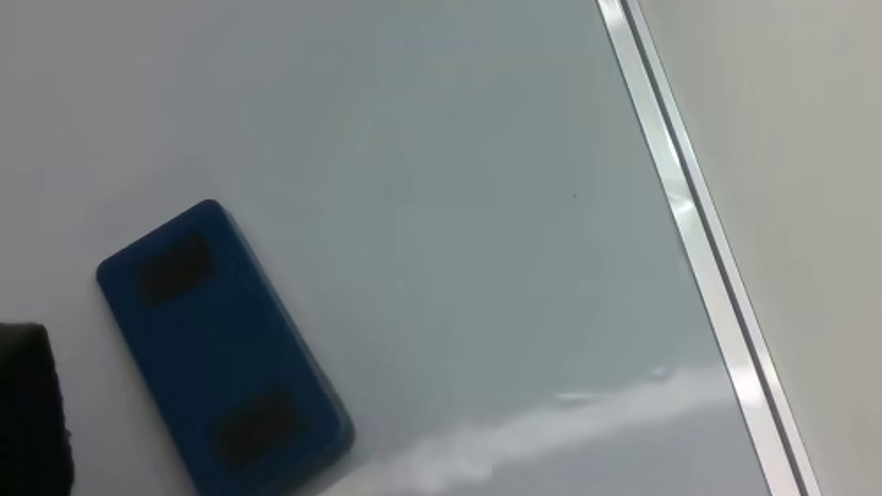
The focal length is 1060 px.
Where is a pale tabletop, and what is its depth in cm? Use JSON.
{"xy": [845, 34], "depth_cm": 45.5}
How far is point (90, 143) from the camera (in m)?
0.473
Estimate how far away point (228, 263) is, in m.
0.412
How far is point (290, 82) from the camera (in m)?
0.474
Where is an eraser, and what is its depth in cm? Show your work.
Pixel: (224, 357)
Opposite edges: (157, 407), (294, 326)
Apparent size = √((294 − 157)² + (407 − 326)²) = 159 px
True size ≈ 5.6 cm
Distance from the camera = focal length × true size ÷ apparent size = 1060 × 5.6 ÷ 159 = 37.3 cm
